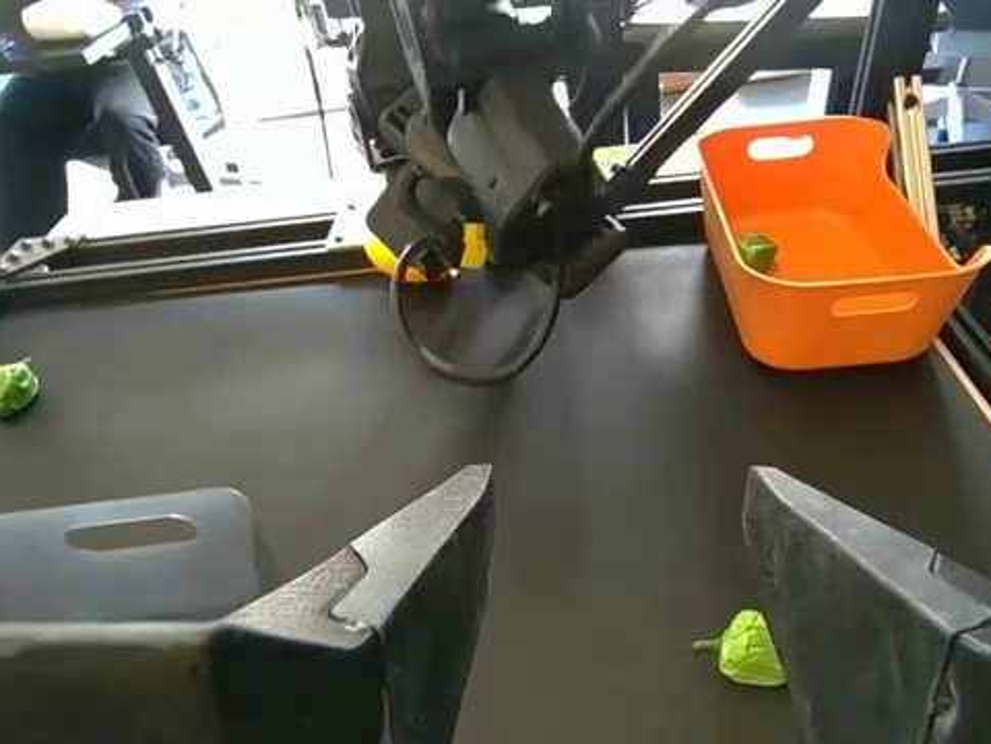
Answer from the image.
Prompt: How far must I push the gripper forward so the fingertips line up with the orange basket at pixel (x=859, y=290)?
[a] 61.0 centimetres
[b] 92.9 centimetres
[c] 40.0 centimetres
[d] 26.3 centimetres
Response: d

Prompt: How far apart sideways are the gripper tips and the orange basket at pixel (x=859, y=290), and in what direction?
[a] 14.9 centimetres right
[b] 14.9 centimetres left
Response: a

